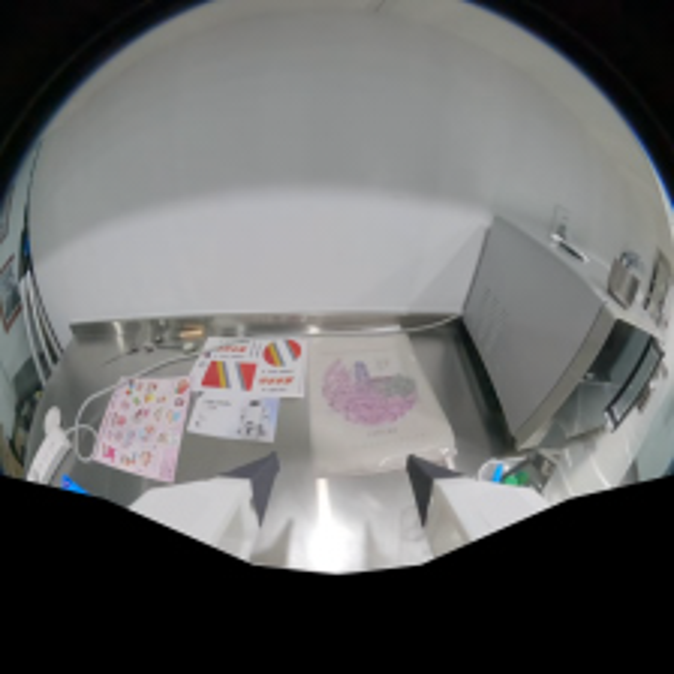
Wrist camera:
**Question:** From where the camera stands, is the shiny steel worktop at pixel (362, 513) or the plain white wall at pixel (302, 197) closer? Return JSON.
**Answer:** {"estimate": "shiny steel worktop"}

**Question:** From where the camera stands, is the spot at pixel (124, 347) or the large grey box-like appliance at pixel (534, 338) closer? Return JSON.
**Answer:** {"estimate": "large grey box-like appliance at pixel (534, 338)"}

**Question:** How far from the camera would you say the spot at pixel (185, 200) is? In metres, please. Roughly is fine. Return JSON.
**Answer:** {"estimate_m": 0.37}

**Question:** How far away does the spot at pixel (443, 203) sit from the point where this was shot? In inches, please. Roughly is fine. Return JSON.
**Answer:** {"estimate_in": 17}

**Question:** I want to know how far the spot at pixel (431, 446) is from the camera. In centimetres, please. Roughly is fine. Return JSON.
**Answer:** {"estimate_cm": 36}

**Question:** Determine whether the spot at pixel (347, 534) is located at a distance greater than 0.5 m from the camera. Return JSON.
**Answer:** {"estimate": false}

